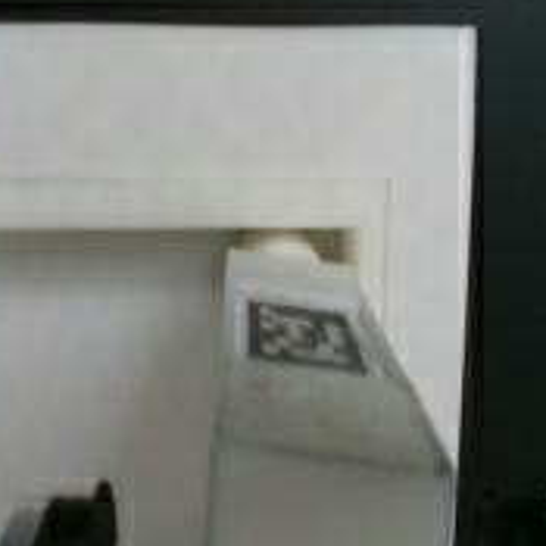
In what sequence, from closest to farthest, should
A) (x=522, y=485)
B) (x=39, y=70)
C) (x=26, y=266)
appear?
(x=39, y=70) → (x=26, y=266) → (x=522, y=485)

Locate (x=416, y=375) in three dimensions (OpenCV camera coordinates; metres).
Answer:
(0.036, 0.015, 0.126)

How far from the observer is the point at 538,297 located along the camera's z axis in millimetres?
157

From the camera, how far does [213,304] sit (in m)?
0.148

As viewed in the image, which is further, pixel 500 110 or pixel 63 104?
pixel 500 110

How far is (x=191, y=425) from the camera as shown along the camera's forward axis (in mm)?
152

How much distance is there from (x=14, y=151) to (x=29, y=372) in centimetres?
4.9

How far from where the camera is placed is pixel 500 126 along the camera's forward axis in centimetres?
14.9

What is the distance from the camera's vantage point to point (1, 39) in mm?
109

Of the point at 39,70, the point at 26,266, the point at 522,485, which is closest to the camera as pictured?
the point at 39,70

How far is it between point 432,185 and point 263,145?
0.136ft

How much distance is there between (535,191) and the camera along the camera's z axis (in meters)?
0.153

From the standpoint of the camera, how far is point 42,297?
14.4 centimetres

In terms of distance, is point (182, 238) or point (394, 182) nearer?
point (394, 182)

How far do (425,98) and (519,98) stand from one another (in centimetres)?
4.9

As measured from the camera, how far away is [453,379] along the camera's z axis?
12.7 centimetres

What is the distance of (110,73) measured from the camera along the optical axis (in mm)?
112

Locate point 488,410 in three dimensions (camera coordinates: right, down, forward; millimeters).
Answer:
(69, 25, 161)

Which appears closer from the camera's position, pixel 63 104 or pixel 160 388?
pixel 63 104

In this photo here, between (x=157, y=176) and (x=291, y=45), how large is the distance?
0.036 meters

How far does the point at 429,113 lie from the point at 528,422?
0.080 metres

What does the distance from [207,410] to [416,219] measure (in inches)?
2.77

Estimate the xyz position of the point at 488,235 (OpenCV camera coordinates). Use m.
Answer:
(0.066, -0.006, 0.153)
